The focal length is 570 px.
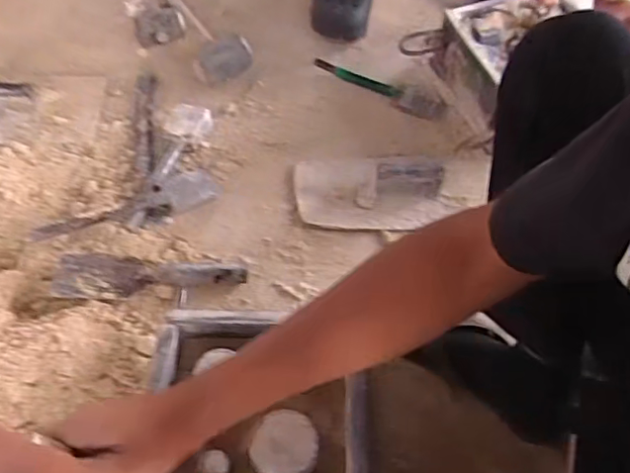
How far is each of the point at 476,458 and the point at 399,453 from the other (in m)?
0.10

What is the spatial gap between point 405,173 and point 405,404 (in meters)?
0.34

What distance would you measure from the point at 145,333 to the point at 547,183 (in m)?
0.61

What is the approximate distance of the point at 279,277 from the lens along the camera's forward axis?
2.778 ft

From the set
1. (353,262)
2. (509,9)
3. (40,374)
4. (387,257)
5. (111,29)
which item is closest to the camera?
(387,257)

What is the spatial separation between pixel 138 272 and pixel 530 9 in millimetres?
776

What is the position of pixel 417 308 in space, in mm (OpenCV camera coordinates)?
(78, 54, 429)

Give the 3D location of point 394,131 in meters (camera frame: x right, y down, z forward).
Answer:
(0.138, -0.184, 0.992)

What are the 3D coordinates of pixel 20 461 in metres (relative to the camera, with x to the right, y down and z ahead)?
(-0.109, 0.083, 0.210)

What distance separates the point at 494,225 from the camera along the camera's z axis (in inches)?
15.71

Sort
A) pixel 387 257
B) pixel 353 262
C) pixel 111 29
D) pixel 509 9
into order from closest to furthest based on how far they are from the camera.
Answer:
pixel 387 257 → pixel 353 262 → pixel 509 9 → pixel 111 29

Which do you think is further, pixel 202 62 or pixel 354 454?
pixel 202 62

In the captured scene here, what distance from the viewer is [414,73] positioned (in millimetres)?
1050

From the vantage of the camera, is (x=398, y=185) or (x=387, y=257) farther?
(x=398, y=185)

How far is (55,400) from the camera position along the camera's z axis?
0.73 metres

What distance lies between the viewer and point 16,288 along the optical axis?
0.80 m

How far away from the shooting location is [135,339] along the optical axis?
0.79 meters

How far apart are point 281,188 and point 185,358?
339mm

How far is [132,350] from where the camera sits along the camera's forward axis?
76.3 cm

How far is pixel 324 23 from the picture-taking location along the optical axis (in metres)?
1.06

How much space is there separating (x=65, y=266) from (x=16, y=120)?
336 mm

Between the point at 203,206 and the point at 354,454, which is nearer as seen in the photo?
the point at 354,454

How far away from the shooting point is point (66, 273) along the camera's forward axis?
79.8 cm
